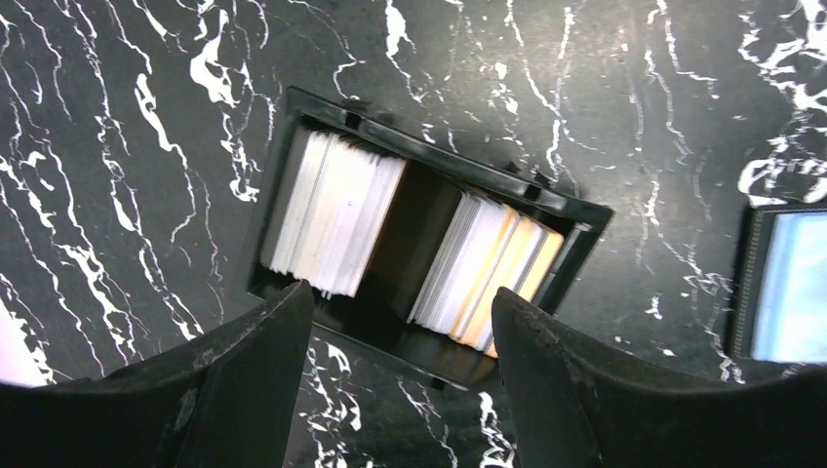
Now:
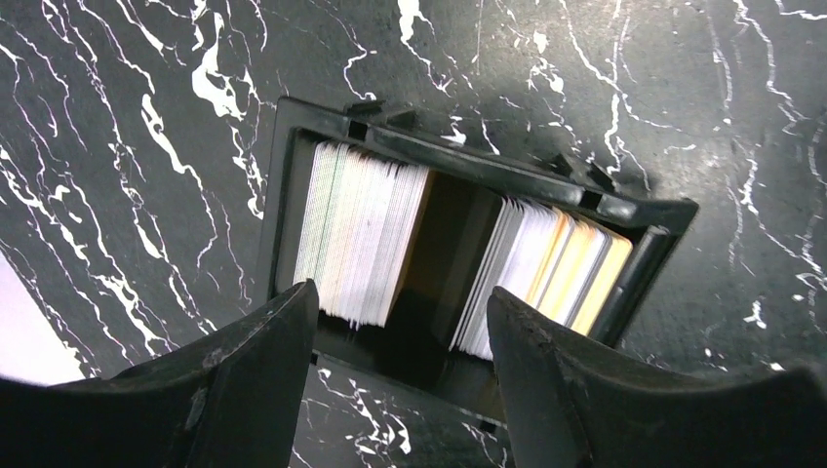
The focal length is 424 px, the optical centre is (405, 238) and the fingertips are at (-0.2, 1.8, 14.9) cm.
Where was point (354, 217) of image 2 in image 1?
[338, 198]
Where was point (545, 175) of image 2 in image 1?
[499, 171]
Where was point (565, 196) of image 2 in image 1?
[513, 188]
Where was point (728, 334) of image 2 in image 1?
[634, 324]
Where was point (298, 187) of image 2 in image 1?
[291, 169]
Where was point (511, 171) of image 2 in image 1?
[473, 164]
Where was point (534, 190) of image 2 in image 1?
[490, 182]
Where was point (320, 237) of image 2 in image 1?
[304, 215]
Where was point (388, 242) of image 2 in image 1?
[364, 222]
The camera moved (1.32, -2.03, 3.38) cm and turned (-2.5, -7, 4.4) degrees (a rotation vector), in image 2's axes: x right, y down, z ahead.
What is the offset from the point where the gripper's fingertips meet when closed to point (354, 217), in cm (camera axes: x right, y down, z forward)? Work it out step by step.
Match in image 1: (338, 198)
Lens distortion: small
Corrected for the turn = (338, 198) rotated by (2.5, 7, -4.4) degrees = (387, 183)
Disparity in y = 183 - 217 = -34 px
Pixels from centre = 183 - 238 = -55 px
Depth = (focal length × move down - pixels from centre × move ahead) / disparity = (424 × (-2.03) - (-55) × 3.38) / (-34) = (-860.72 - (-185.9)) / (-34) = -674.82 / (-34) = 19.8 cm
Right of the camera = (x - centre x) × depth / focal length = (354 - 405) × 19.8 / 424 = -2.4 cm
Down from the camera = (y - centre y) × depth / focal length = (217 - 238) × 19.8 / 424 = -1.0 cm
From the fingertips = (right, down, depth) - fingertips = (-2.4, -1.0, 19.8) - (-0.2, 1.8, 14.9) = (-2.2, -2.8, 4.9) cm
If I closed now, would that point be between the fingertips? no
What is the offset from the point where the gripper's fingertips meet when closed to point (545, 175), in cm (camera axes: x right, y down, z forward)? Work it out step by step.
Match in image 1: (499, 171)
Lens distortion: small
Corrected for the turn = (499, 171) rotated by (2.5, 7, -4.4) degrees = (550, 140)
Disparity in y = 140 - 175 = -35 px
Pixels from centre = 140 - 238 = -98 px
Depth = (focal length × move down - pixels from centre × move ahead) / disparity = (424 × (-2.03) - (-98) × 3.38) / (-35) = (-860.72 - (-331.24)) / (-35) = -529.48 / (-35) = 15.1 cm
Right of the camera = (x - centre x) × depth / focal length = (545 - 405) × 15.1 / 424 = 5.0 cm
Down from the camera = (y - centre y) × depth / focal length = (175 - 238) × 15.1 / 424 = -2.2 cm
From the fingertips = (right, down, depth) - fingertips = (5.0, -2.2, 15.1) - (-0.2, 1.8, 14.9) = (5.2, -4.0, 0.2) cm
If I closed now, would that point be between the fingertips? no
